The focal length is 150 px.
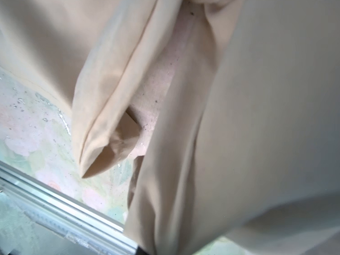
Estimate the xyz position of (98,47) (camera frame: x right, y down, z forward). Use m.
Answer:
(-0.046, -0.047, 0.095)

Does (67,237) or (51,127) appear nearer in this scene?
(51,127)

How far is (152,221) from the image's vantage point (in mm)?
73

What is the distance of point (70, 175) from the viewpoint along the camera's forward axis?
0.23 m

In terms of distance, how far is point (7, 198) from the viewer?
0.32 meters

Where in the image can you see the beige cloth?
(266,111)

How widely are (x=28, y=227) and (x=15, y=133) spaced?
0.994 ft

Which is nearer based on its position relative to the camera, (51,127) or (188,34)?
(188,34)

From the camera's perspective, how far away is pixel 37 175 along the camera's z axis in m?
0.25

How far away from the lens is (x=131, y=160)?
0.613 feet

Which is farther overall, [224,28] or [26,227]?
[26,227]

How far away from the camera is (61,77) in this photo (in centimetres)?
14.0

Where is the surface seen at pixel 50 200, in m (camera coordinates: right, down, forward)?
(-0.236, 0.134, 0.276)

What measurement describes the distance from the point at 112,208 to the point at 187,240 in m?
0.21

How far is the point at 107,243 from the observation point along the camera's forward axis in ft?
0.93

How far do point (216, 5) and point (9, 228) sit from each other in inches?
26.65

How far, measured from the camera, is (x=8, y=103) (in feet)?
0.64

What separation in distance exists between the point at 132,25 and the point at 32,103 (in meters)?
0.19
